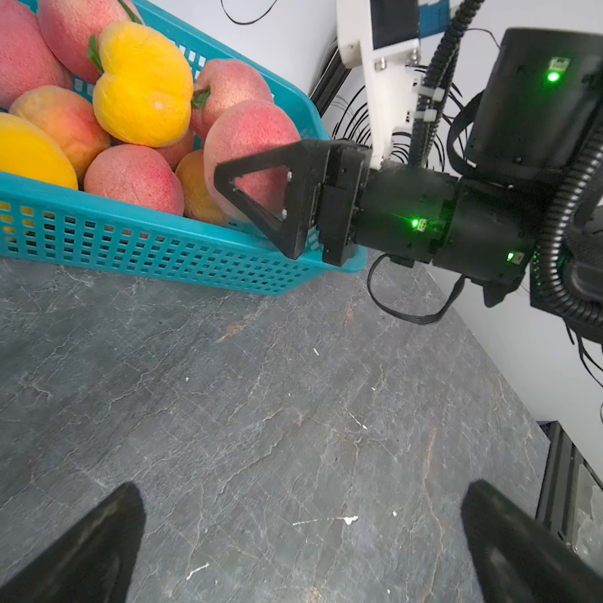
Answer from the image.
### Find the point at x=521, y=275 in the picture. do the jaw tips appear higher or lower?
Lower

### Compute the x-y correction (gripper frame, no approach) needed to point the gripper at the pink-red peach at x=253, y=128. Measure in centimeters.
Left by 3.4 cm, up by 8.5 cm

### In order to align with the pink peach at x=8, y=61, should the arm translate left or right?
Left

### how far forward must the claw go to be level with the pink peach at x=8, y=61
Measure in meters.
0.247 m

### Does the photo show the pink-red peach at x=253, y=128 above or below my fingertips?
Above

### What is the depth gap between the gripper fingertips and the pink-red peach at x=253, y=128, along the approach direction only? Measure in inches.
7.7 in

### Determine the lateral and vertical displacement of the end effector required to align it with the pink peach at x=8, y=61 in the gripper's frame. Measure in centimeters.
Left by 22.5 cm, up by 12.8 cm

